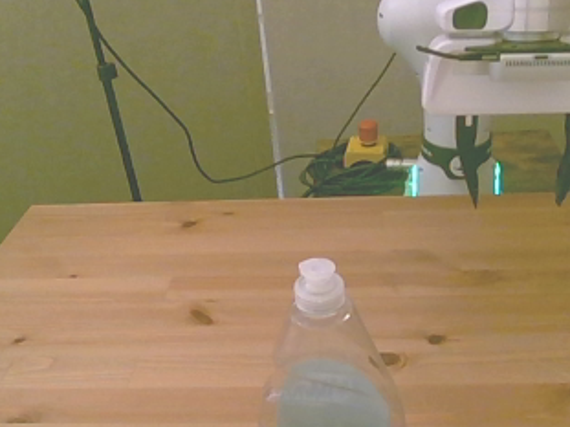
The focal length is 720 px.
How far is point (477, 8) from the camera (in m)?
0.638
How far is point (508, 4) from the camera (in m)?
0.629
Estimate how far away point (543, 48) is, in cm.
65.2
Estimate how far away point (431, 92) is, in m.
0.682
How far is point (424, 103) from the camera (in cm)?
68.8
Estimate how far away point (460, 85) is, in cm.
68.0
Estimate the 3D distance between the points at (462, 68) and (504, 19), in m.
0.062
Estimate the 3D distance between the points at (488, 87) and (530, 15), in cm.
7.7
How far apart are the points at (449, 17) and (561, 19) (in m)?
0.098
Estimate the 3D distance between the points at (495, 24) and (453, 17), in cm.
3.8
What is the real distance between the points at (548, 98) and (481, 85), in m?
0.066
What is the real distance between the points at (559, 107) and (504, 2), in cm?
11.7
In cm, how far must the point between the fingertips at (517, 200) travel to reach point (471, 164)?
6.7
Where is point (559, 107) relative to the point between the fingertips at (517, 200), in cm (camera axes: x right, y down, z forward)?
2.7, -8.5, -5.9
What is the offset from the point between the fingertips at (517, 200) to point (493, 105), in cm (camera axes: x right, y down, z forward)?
-3.6, -8.7, -5.7
